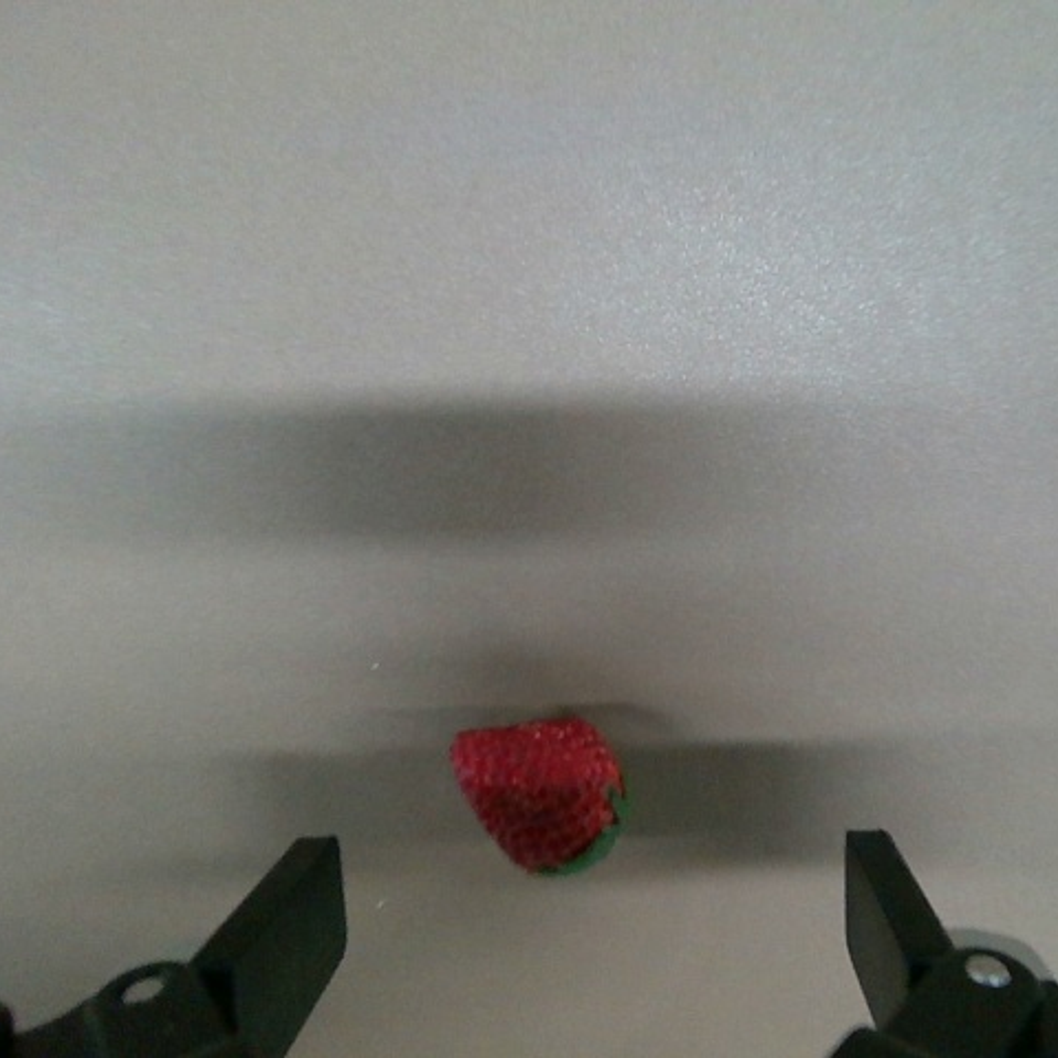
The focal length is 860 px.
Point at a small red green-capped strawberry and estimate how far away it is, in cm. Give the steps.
Pixel: (543, 783)
Edges: (531, 721), (552, 874)
Size in the image = √((552 - 531)² + (874 - 721)²) = 154 px
True size ≈ 3.2 cm
Depth = focal length × true size / size in the image = 860 × 3.2 / 154 = 17.9 cm
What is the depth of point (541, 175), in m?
0.170
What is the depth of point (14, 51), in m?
0.165
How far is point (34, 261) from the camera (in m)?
0.173
